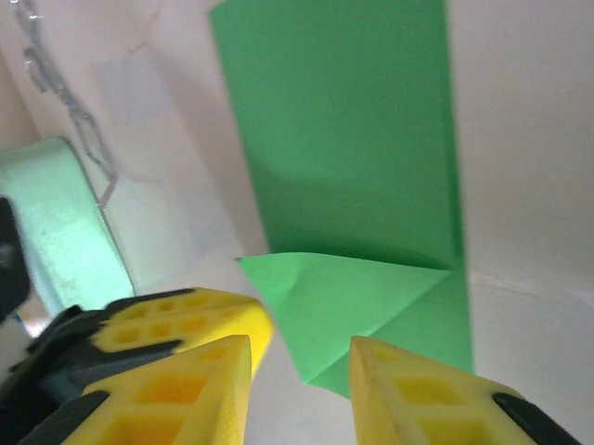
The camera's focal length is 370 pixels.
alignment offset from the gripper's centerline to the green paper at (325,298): Right 0.4 inches, then down 1.1 inches.
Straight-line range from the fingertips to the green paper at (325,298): 2.6 inches.
